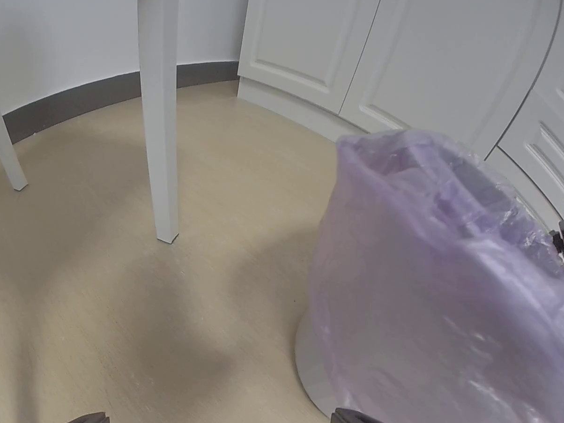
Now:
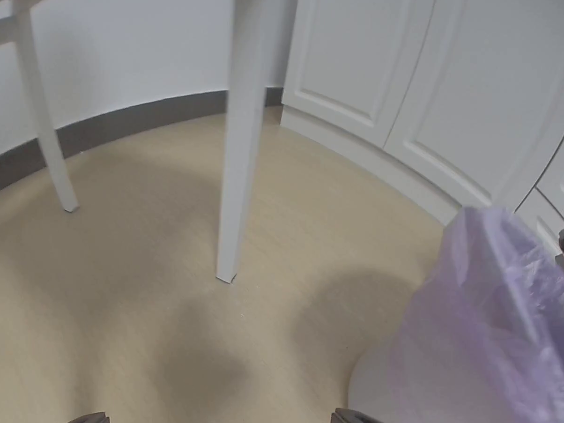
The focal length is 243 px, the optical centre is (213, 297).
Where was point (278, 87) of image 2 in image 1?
[235, 61]
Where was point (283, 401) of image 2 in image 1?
[225, 357]
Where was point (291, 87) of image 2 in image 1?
[247, 59]
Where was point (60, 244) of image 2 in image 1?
[8, 222]
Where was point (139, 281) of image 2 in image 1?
[81, 248]
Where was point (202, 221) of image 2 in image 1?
[147, 188]
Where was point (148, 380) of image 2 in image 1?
[87, 342]
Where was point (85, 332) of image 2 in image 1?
[28, 302]
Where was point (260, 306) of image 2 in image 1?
[202, 264]
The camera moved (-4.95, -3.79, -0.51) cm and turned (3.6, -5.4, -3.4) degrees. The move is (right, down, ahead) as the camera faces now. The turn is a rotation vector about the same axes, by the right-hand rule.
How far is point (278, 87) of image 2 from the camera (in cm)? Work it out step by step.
In image 1: (235, 61)
Lens distortion: too large to triangulate
Depth by eye ≈ 86.3 cm
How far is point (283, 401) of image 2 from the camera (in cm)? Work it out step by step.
In image 1: (225, 357)
Lens distortion: too large to triangulate
Depth by eye ≈ 27.7 cm
